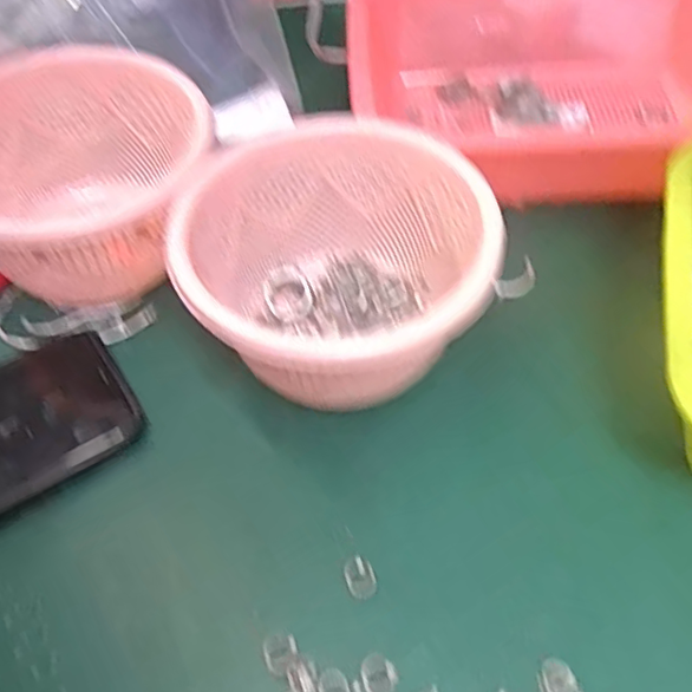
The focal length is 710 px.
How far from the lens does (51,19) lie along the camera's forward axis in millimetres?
443

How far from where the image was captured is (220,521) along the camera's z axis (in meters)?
0.329

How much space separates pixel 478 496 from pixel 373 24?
0.333 metres

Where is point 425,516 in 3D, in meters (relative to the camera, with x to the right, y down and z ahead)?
(0.037, 0.079, 0.334)

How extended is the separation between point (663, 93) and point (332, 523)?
38.7 cm

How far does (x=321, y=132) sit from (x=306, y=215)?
0.176 ft

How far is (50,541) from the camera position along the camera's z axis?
12.54 inches

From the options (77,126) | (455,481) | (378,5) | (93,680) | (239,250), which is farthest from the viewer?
(378,5)

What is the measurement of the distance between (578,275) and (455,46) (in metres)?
0.212

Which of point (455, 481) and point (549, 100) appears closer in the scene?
point (455, 481)

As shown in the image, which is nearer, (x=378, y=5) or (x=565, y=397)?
(x=565, y=397)

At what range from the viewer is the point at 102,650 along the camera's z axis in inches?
11.76

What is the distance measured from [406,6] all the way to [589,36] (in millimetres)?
145

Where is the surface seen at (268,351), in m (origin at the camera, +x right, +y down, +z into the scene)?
(-0.031, 0.002, 0.284)

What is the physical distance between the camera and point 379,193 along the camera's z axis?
1.266 ft

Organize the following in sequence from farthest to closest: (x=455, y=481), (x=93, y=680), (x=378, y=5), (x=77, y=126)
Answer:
(x=378, y=5) → (x=77, y=126) → (x=455, y=481) → (x=93, y=680)

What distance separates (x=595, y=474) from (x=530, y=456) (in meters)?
0.031

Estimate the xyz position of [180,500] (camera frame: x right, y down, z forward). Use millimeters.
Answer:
(-77, 71, 333)

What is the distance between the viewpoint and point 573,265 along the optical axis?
42.8cm

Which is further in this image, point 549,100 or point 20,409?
point 549,100

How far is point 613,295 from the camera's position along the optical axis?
419mm

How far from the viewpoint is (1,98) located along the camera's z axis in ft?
1.251

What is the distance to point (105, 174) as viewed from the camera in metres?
0.443
